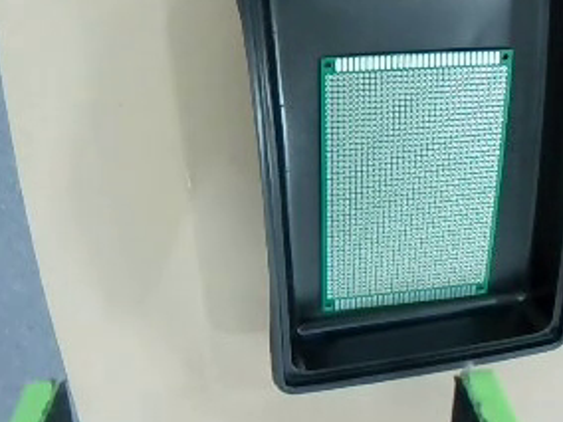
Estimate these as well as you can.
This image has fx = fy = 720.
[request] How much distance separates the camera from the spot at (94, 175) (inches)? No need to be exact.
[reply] 11 inches
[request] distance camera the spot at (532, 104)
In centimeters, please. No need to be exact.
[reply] 29 centimeters
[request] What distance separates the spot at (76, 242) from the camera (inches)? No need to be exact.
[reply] 12 inches
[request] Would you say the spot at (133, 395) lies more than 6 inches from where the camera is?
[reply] Yes
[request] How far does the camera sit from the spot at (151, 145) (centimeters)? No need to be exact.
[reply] 28 centimeters
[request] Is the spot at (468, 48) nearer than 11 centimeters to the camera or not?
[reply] No
